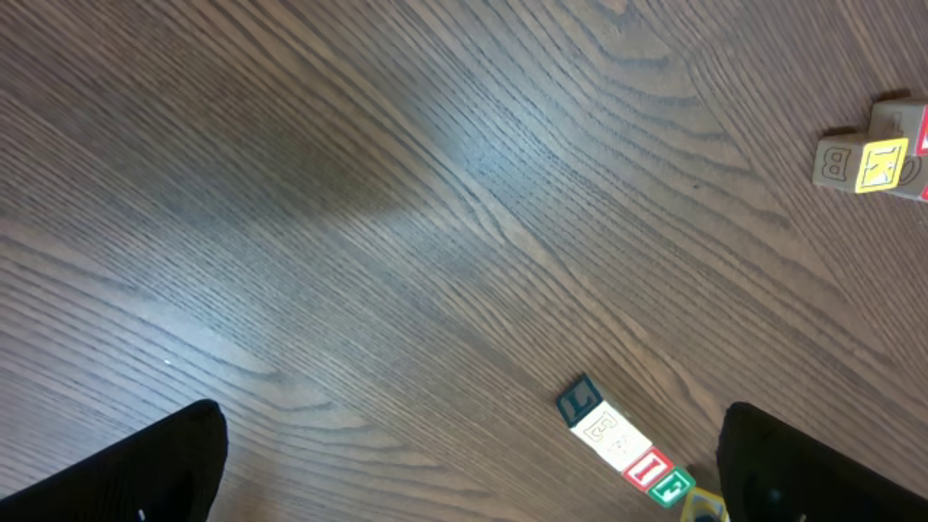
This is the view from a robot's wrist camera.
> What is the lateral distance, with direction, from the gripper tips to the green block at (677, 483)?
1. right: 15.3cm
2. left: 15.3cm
1
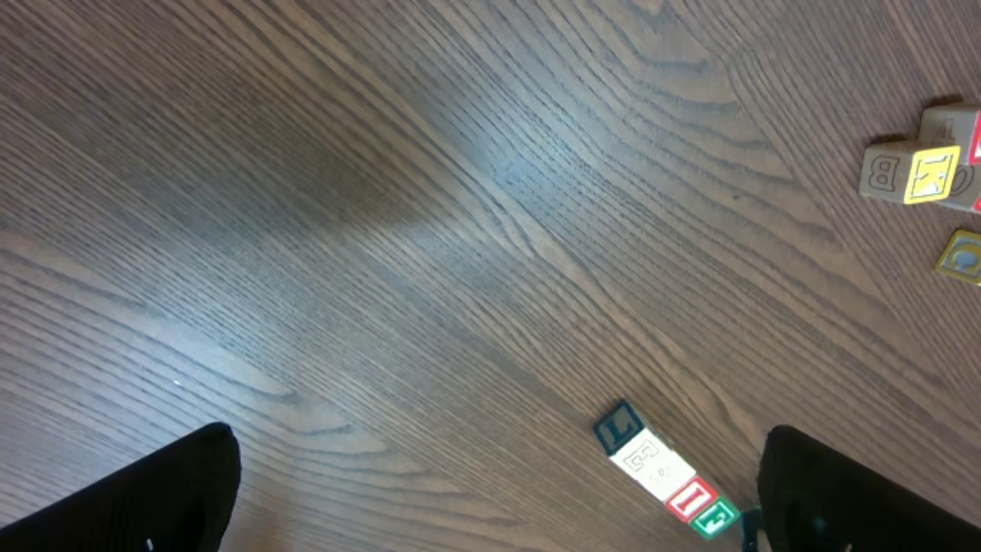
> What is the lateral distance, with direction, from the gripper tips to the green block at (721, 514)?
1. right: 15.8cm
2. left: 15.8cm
1
